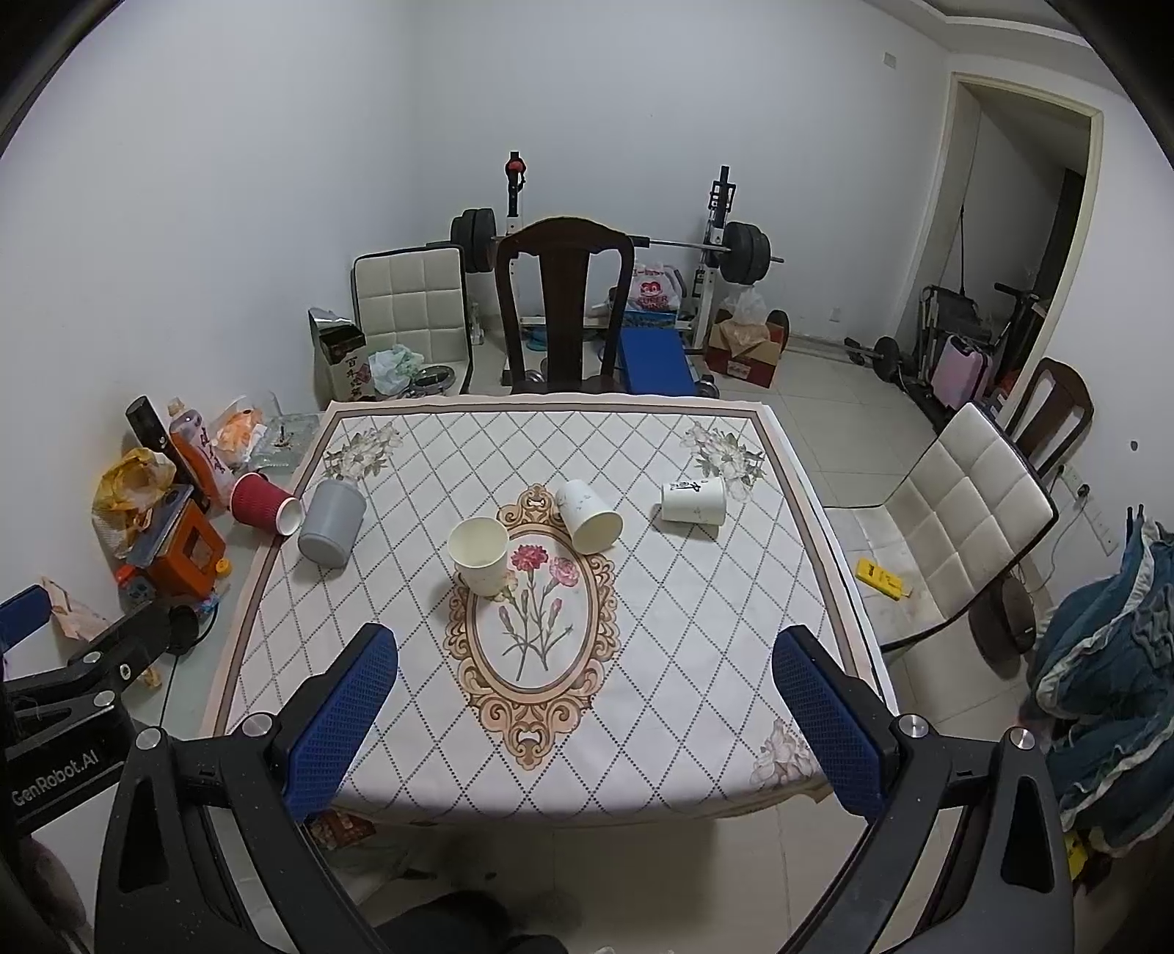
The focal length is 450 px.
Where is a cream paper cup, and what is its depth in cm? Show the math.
Position in the image: (479, 553)
Edge pixels: (476, 594), (478, 516)
Apparent span = sqrt((478 - 476)^2 + (594 - 516)^2) = 78 px
Actual span ≈ 9.7 cm
Distance = focal length * actual span / apparent span = 450 * 9.7 / 78 = 56.0 cm
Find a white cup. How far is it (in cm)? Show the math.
Position in the image: (588, 515)
Edge pixels: (557, 491), (611, 546)
Apparent span = sqrt((611 - 557)^2 + (546 - 491)^2) = 77 px
Actual span ≈ 10.6 cm
Distance = focal length * actual span / apparent span = 450 * 10.6 / 77 = 61.9 cm
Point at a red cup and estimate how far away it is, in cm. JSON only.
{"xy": [263, 501], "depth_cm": 57.0}
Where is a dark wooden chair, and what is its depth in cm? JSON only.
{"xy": [563, 309], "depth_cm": 131.8}
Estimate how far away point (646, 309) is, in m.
2.07
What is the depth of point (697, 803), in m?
0.40
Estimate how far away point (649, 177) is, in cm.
187.4
